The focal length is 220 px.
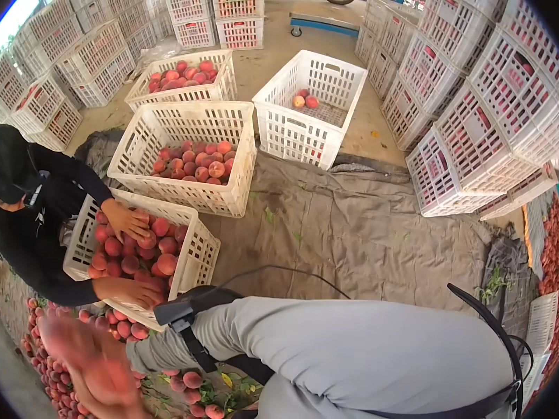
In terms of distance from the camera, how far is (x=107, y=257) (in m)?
0.558

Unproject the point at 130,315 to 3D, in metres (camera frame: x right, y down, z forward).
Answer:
(-0.393, 0.284, 0.417)

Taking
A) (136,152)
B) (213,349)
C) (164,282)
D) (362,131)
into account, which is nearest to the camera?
(213,349)

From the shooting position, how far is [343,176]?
912 mm

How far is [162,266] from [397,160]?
1178 millimetres

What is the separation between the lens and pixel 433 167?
0.772 m

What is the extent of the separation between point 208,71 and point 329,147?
0.739 metres

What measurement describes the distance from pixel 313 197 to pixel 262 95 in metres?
0.459

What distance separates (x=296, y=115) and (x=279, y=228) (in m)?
0.436

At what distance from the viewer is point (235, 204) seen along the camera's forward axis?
731 mm

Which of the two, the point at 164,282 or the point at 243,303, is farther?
the point at 164,282

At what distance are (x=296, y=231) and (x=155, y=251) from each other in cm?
54.6

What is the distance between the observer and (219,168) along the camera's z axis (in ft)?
2.568

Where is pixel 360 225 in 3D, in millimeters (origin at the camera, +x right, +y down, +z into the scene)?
(342, 70, 862)

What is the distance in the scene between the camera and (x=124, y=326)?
596mm

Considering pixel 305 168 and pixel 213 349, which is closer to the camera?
pixel 213 349

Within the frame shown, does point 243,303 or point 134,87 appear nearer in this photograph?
point 243,303

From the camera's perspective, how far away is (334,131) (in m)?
0.676

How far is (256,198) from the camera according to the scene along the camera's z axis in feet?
2.917

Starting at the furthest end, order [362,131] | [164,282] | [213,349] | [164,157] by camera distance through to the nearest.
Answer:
[362,131]
[164,157]
[164,282]
[213,349]

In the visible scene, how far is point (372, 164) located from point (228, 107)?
69.6cm

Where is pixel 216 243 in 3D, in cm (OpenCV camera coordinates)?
(-23.9, 12.9, 78.5)

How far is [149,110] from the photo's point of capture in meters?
0.697
